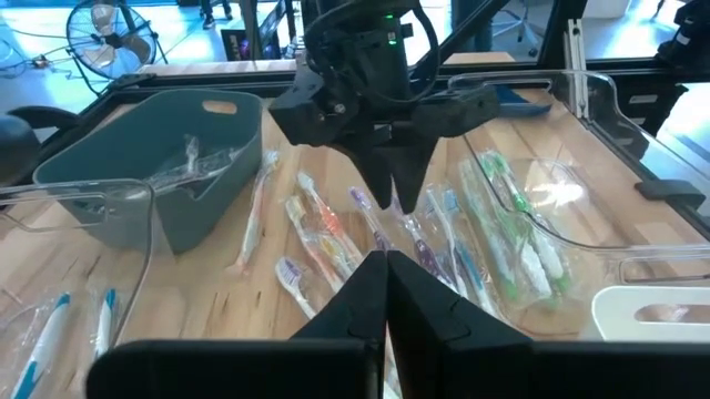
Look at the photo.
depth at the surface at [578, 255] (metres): 0.321
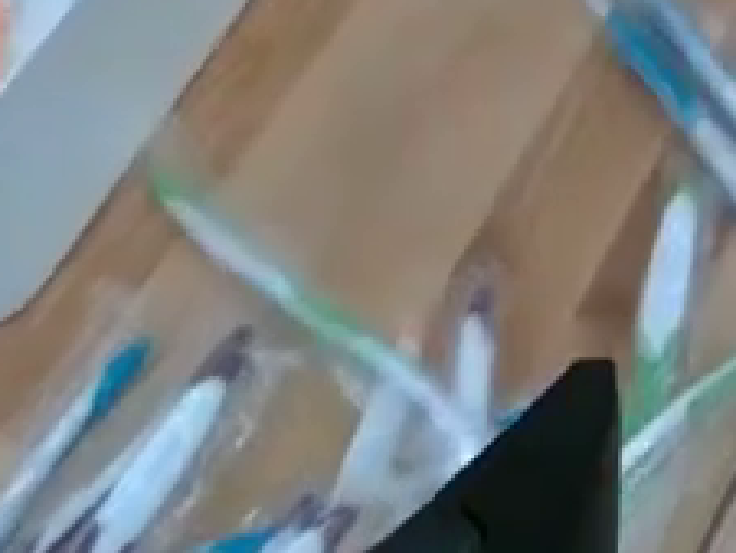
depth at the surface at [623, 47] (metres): 0.383
